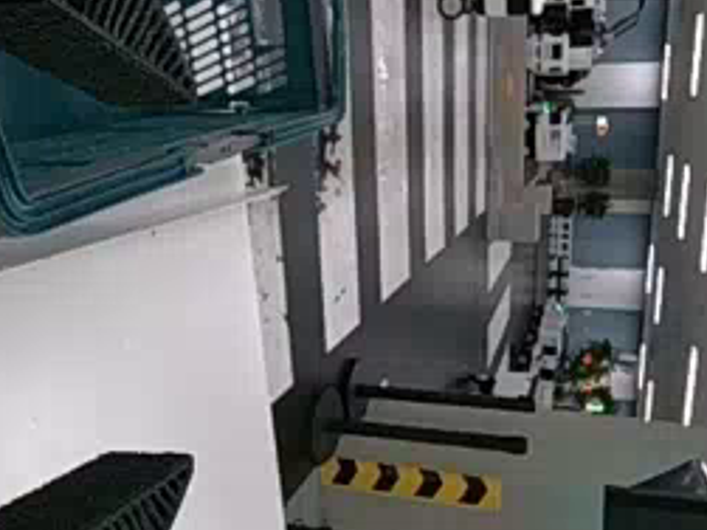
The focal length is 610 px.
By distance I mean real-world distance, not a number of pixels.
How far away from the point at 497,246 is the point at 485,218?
94.1 centimetres

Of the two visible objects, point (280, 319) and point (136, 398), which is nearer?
point (136, 398)

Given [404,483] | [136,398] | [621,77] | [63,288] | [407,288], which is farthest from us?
[621,77]

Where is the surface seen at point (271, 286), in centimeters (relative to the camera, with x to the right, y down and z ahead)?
(-28.4, 7.7, 222.7)

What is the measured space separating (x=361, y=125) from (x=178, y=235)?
2525mm

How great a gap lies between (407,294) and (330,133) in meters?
1.452

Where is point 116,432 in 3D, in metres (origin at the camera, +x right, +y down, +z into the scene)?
(-0.177, 0.127, 0.479)

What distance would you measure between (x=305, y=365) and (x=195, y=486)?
1.965 metres

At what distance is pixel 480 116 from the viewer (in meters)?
5.801

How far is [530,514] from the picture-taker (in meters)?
2.385

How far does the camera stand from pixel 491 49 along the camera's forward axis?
20.507ft

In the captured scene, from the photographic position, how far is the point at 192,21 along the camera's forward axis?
1.513ft

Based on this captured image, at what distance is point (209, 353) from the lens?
0.584 metres

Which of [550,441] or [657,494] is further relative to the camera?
[550,441]

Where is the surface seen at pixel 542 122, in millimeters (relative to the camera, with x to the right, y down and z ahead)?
(2727, -2056, 8613)

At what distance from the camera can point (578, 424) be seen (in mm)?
2949

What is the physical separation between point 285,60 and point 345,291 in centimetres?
244.7

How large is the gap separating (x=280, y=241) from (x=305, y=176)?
322mm

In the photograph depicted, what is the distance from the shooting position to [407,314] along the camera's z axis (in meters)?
3.845

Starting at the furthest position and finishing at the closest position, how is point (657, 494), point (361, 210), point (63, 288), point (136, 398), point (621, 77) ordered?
point (621, 77)
point (361, 210)
point (657, 494)
point (136, 398)
point (63, 288)

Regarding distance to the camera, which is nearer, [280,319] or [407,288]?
[280,319]

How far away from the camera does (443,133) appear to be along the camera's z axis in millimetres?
4488

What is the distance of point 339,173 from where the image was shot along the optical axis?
108.63 inches
